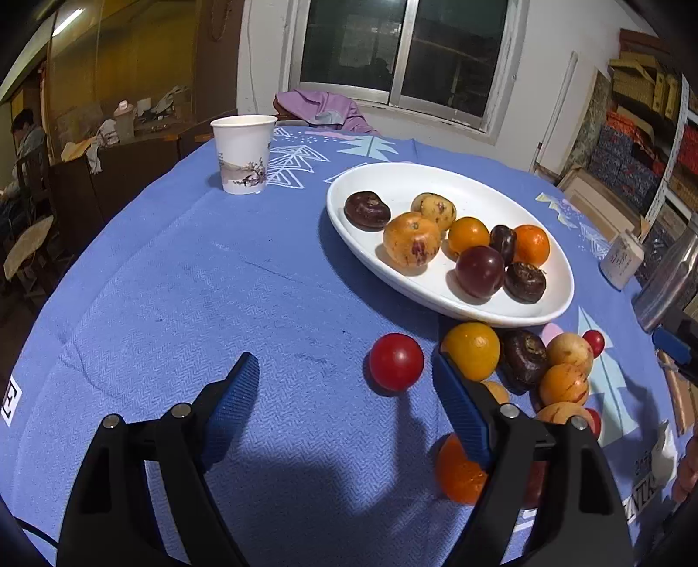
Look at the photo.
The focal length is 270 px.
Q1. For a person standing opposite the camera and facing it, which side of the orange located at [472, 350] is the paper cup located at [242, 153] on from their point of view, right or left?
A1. right

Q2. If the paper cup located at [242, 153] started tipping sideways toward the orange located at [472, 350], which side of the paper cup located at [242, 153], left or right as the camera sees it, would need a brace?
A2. right

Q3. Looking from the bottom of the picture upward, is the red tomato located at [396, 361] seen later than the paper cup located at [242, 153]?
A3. no

